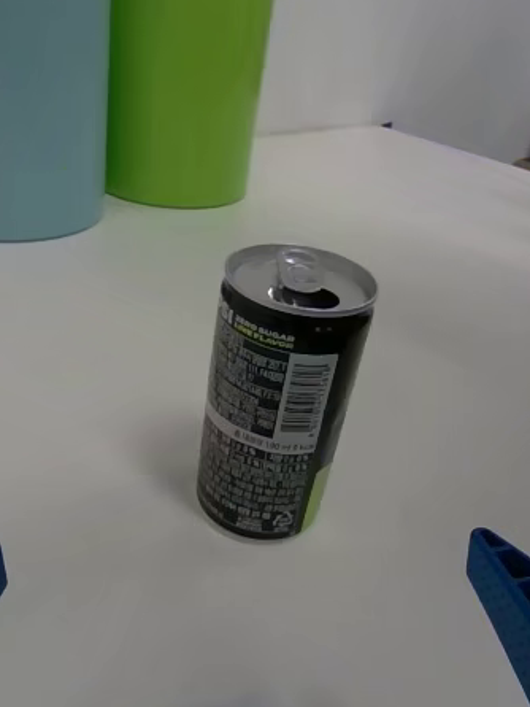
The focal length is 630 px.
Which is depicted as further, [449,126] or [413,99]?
[449,126]

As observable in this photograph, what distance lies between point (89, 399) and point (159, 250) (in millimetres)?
196

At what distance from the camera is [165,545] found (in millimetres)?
234

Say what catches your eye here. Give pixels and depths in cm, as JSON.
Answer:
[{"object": "can", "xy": [286, 399], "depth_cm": 20.5}]

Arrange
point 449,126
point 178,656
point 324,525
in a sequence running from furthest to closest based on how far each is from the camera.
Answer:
point 449,126 → point 324,525 → point 178,656

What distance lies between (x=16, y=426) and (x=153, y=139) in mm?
319

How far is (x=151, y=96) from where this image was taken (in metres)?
0.502

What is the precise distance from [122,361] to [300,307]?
17.4 centimetres

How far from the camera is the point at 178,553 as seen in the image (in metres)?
0.231

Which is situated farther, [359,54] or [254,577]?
[359,54]

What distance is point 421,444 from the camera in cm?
31.1

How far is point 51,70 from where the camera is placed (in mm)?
405

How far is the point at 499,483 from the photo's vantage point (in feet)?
0.958

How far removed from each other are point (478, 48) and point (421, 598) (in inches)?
44.91

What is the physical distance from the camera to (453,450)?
0.309 meters

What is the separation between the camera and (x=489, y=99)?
4.102 ft

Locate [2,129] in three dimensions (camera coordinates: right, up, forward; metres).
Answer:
(-0.173, 0.147, 0.408)

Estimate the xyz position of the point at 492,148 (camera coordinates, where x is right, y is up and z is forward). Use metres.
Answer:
(0.487, 0.437, 1.364)
